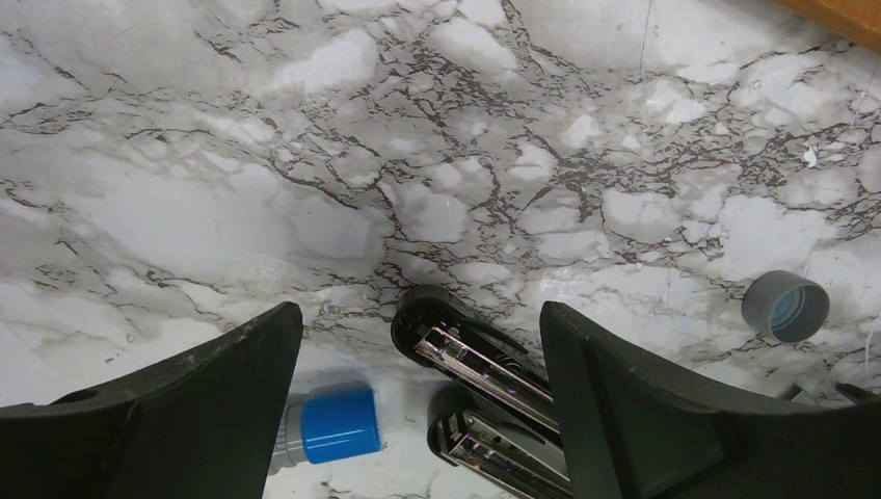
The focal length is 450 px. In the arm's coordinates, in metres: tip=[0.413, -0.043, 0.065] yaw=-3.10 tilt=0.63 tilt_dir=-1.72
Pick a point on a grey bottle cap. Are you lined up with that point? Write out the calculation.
Grey bottle cap: pixel (784, 309)
Spot straight below the gripper: (411, 270)
Offset right in the picture ≈ 0.186 m
Offset up in the picture ≈ -0.027 m
Picture right, in the arm's axes = (cos(yaw), sin(yaw)) = (cos(-3.10), sin(-3.10)) = (-0.999, -0.042)
Picture up, in the arm's axes = (-sin(yaw), cos(yaw)) = (0.042, -0.999)
Move = offset right × picture right + offset up × picture up = 0.186 × (-0.999, -0.042) + (-0.027) × (0.042, -0.999) = (-0.187, 0.019) m
Goal = tip + move = (0.413, -0.043) + (-0.187, 0.019) = (0.226, -0.024) m
Distance to move = √((-0.187)² + 0.019²) = 0.188 m
Lined up (within 0.02 m)? 0.188 ≥ 0.02, so no
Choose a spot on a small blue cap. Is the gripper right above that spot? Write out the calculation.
Small blue cap: pixel (341, 430)
Spot straight below the gripper: (411, 270)
Offset right in the picture ≈ -0.033 m
Offset up in the picture ≈ -0.063 m
Picture right, in the arm's axes = (cos(yaw), sin(yaw)) = (cos(-3.10), sin(-3.10)) = (-0.999, -0.042)
Picture up, in the arm's axes = (-sin(yaw), cos(yaw)) = (0.042, -0.999)
Move = offset right × picture right + offset up × picture up = -0.033 × (-0.999, -0.042) + (-0.063) × (0.042, -0.999) = (0.030, 0.064) m
Goal = tip + move = (0.413, -0.043) + (0.030, 0.064) = (0.443, 0.021) m
Distance to move = √(0.030² + 0.064²) = 0.071 m
Lined up (within 0.02 m)? 0.071 ≥ 0.02, so no
